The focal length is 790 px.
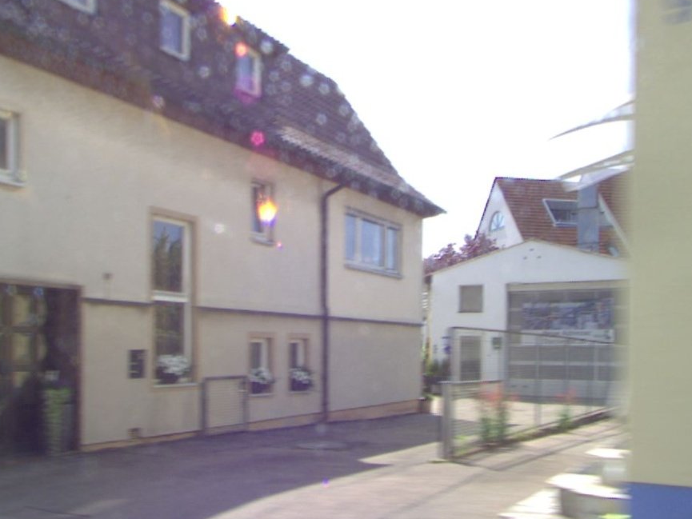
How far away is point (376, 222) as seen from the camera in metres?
18.1

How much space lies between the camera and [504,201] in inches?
2098

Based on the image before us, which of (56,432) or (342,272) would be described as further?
(342,272)

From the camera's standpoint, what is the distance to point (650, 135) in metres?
4.47

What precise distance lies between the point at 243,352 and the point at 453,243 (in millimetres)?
34506

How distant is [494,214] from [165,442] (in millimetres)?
45512

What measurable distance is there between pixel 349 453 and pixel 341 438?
215cm

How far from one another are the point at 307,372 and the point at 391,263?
493 centimetres

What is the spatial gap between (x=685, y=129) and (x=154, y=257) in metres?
8.40

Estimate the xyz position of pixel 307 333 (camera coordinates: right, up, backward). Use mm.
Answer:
(-758, -1387, -15100)

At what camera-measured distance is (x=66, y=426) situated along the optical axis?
380 inches

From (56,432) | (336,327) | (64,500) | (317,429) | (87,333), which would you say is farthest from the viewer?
(336,327)

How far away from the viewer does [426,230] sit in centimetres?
2060

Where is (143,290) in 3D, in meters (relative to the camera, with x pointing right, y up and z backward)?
(-2.93, -0.43, -11.22)

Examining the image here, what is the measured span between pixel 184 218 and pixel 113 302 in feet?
6.81

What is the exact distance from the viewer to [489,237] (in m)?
46.6

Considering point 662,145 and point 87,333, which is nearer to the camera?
point 662,145

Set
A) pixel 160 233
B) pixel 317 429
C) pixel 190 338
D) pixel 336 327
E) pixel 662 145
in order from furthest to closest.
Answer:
pixel 336 327, pixel 317 429, pixel 160 233, pixel 190 338, pixel 662 145

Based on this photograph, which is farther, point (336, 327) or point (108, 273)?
point (336, 327)

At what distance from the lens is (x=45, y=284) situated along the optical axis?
31.3 ft

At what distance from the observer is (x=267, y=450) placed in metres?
11.2

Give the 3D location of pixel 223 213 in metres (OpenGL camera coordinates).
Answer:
(-2.04, 0.73, -13.04)

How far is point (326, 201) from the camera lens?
630 inches
